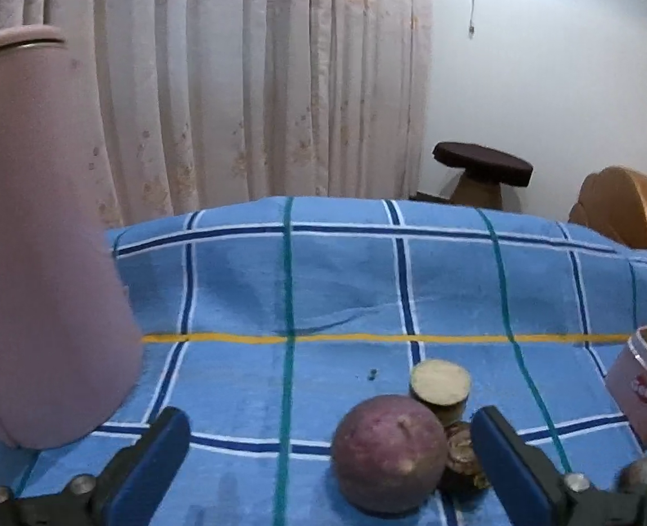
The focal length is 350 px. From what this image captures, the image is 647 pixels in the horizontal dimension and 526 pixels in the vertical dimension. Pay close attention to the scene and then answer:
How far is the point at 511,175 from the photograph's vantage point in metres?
1.69

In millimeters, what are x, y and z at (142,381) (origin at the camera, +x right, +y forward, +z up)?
(-115, 186, -71)

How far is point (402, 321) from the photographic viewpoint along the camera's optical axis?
0.727 feet

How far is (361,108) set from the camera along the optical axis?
1.60 metres

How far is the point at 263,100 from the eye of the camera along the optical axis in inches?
41.38

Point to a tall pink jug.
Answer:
[1,242]

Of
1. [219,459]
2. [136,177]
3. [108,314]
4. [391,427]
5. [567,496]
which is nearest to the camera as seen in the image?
[567,496]

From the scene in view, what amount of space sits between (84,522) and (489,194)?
2.10 meters

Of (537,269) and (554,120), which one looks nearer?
(537,269)

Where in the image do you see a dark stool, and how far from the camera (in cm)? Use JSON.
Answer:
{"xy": [482, 168], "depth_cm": 171.1}

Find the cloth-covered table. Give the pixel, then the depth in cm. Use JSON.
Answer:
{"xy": [282, 277], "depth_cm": 23.3}

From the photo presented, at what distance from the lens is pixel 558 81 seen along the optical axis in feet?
5.48

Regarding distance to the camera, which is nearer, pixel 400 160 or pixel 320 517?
pixel 320 517

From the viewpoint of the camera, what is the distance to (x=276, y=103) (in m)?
1.12

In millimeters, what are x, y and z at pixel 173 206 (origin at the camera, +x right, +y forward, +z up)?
(-420, 898, 168)

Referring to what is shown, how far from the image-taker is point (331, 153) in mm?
1434

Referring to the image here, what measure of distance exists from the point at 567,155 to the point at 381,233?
241.2cm

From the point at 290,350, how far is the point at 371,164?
5.911 feet

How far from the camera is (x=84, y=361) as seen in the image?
0.15 m

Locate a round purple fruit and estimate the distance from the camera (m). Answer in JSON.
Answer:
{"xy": [389, 454], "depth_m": 0.109}

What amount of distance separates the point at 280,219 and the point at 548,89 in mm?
2426
